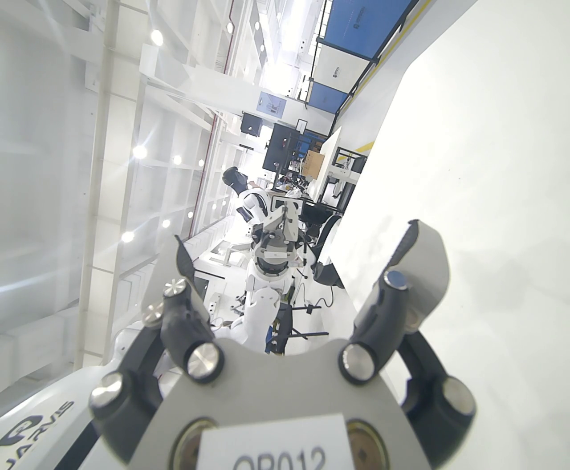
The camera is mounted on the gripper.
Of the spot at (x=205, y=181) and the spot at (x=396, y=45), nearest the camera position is the spot at (x=396, y=45).
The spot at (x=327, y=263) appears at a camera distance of 6.3 ft.
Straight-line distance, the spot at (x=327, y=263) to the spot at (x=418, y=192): 5.4 ft.
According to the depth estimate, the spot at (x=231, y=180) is 6.2 ft from the camera.
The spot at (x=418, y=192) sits 1.1 ft from the camera.
